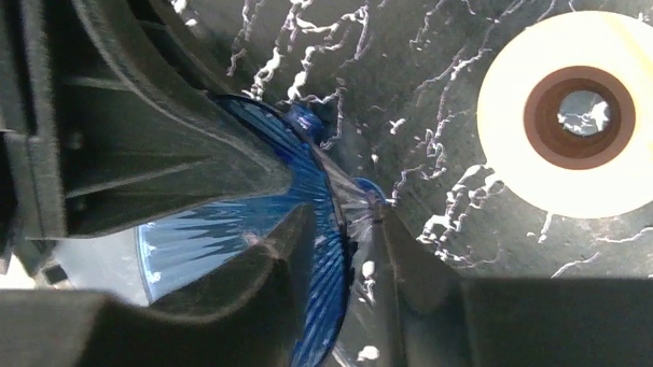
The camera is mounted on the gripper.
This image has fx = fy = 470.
Looking through the camera, the filter at (191,241) is about 17.3cm away.
Centering the tool tip on the filter at (191,241) calls for a sideways translation of 5.7cm left.
